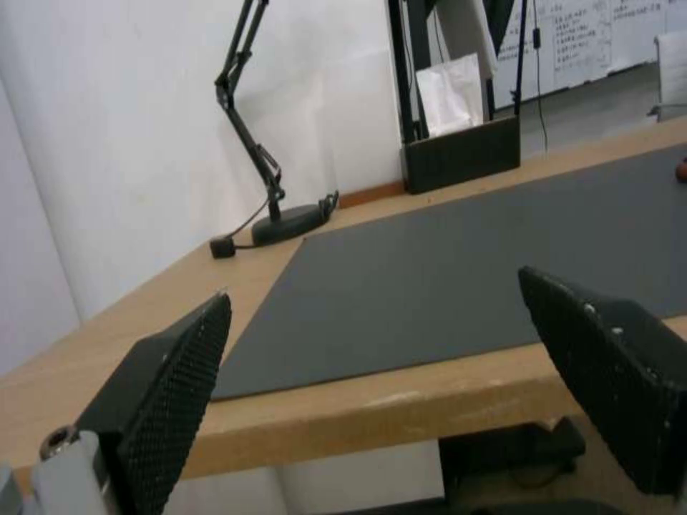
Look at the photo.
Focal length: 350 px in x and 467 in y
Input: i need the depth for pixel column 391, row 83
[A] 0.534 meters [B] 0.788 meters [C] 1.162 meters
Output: B
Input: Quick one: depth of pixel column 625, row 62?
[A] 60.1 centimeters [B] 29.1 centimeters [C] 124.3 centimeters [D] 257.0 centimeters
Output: D
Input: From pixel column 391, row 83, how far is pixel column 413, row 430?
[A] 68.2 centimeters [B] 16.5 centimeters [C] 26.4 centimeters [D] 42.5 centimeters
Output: A
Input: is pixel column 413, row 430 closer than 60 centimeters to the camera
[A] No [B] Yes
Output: B
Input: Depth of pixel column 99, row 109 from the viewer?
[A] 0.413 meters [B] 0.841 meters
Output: B
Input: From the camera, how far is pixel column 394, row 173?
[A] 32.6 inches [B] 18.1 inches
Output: A
